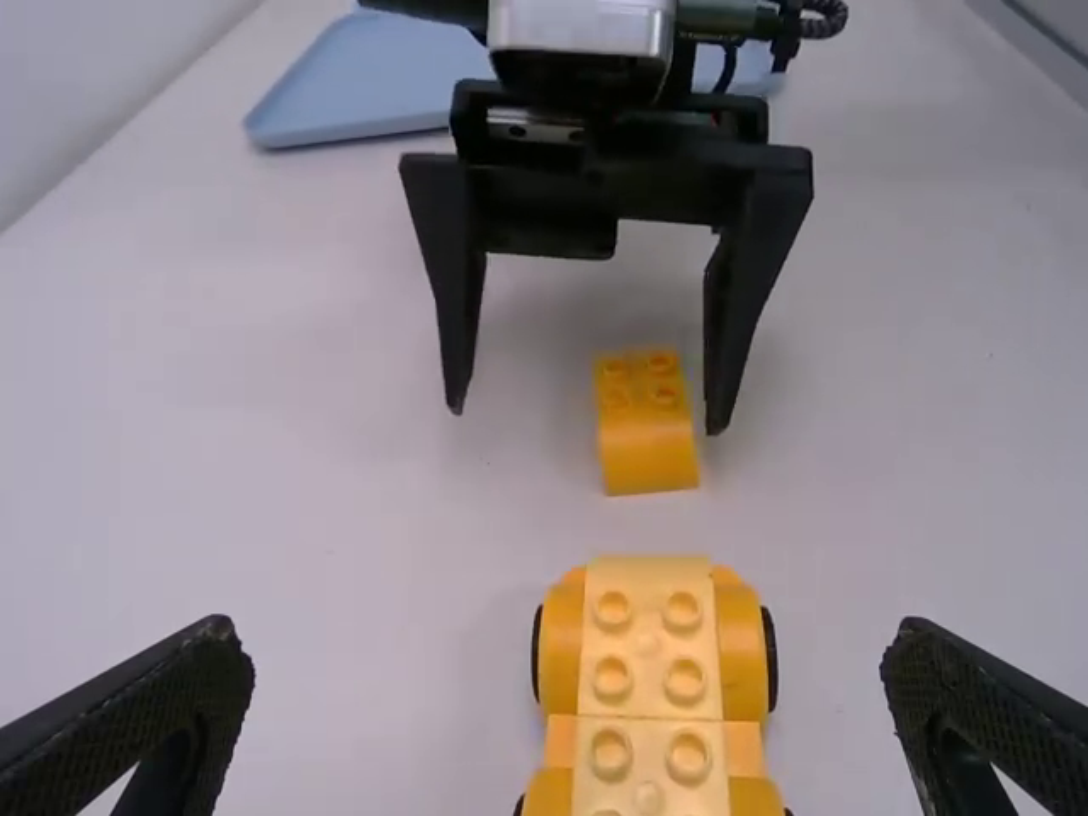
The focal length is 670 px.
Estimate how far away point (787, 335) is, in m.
0.274
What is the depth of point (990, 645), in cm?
18.1
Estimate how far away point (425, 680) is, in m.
0.193
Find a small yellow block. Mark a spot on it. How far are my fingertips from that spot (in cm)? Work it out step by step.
Where the fingertips would meet: pixel (562, 655), depth ≈ 9.5 cm
Small yellow block: pixel (646, 442), depth ≈ 22.0 cm
Forward = object depth - fingertip depth = 22.0 - 9.5 = 12.5 cm
Right of the fingertips ≈ 2.9 cm
Down from the fingertips ≈ -2.5 cm
Total distance = sqrt(forward^2 + right^2 + down^2) = sqrt(12.5^2 + 2.9^2 + (-2.5)^2) = 13.1 cm
